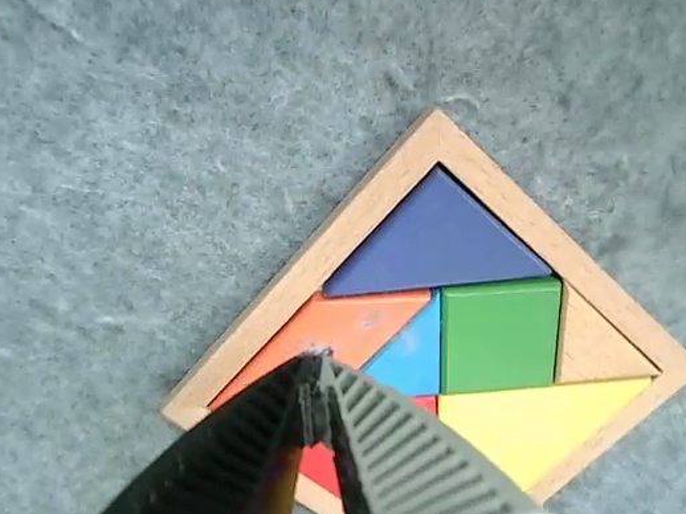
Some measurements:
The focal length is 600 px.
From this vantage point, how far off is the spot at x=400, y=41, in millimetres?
Roughly 158 mm from the viewpoint.
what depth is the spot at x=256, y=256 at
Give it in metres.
The depth is 0.175 m.
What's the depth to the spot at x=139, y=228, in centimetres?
It's 17.1 cm away.
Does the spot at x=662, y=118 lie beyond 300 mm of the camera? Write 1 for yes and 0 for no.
0
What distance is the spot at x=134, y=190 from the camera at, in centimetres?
About 16.7 cm.
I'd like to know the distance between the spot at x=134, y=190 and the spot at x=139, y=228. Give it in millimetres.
About 11 mm, straight-line.
